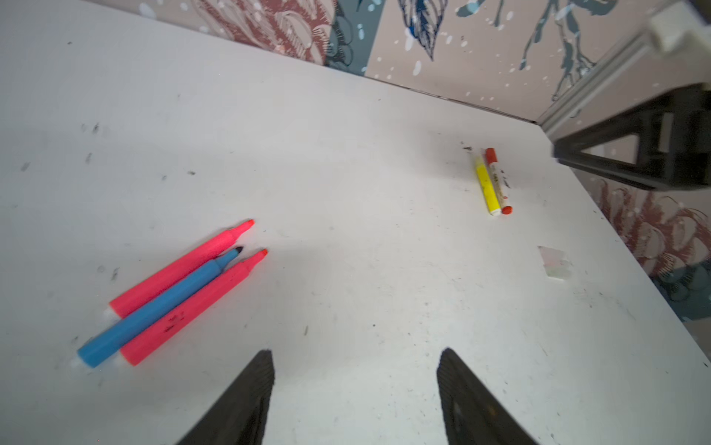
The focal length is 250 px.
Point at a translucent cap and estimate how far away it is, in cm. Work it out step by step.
Location: (554, 262)
Opposite edges: (552, 248), (562, 279)
Size in the image = √((562 - 552)² + (279 - 248)²) = 33 px
True size ≈ 4.9 cm
Depth = focal length · true size / size in the image = 250 · 4.9 / 33 = 37.1 cm
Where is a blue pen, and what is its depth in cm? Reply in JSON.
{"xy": [157, 308], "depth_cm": 18.5}
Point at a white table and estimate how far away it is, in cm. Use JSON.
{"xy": [346, 115], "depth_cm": 40.7}
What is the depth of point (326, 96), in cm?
41.4
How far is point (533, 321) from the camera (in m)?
0.33
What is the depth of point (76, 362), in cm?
16.7
